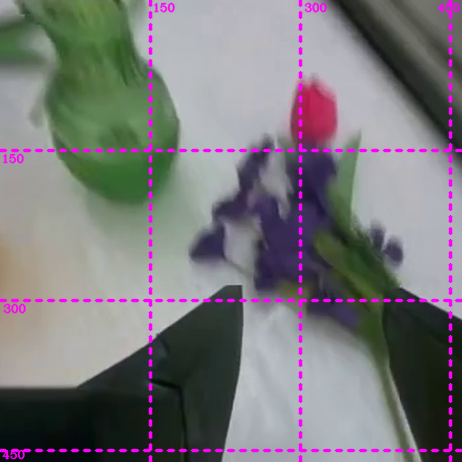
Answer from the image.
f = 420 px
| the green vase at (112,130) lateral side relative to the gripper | left |
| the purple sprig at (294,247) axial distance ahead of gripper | 5.8 inches |
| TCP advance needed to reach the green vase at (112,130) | 4.9 inches |
